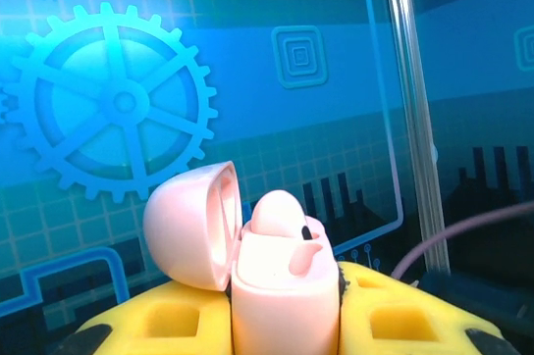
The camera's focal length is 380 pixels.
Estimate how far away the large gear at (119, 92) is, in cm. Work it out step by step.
Real span ≈ 25.9 cm
Endpoints: (36, 149), (186, 47)
Span in the image = √((186 − 36)² + (149 − 47)²) = 181 px
Distance from the camera = focal length × real span / span in the image = 380 × 25.9 / 181 = 54.4 cm
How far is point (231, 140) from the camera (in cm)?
64.6
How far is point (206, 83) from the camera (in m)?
0.625
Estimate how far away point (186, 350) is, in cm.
6.1
